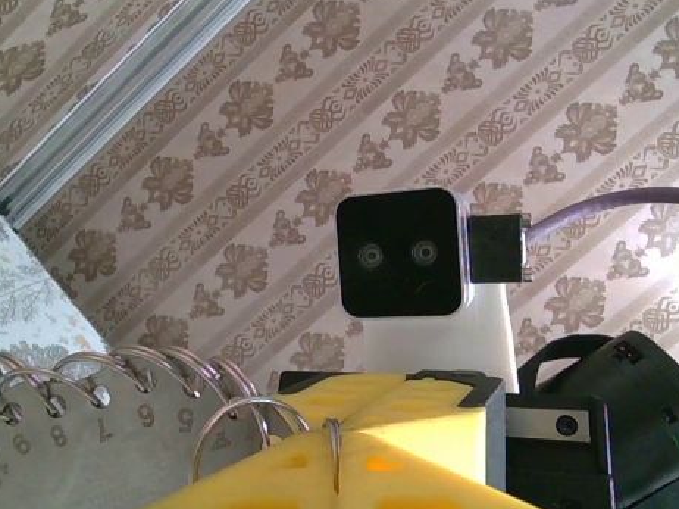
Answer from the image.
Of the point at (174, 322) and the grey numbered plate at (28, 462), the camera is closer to the grey numbered plate at (28, 462).
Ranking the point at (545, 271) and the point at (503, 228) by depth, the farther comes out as the point at (545, 271).
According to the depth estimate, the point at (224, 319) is 703 millimeters from the camera.
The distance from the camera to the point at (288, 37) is 671 millimeters.
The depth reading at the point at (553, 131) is 648 millimeters.
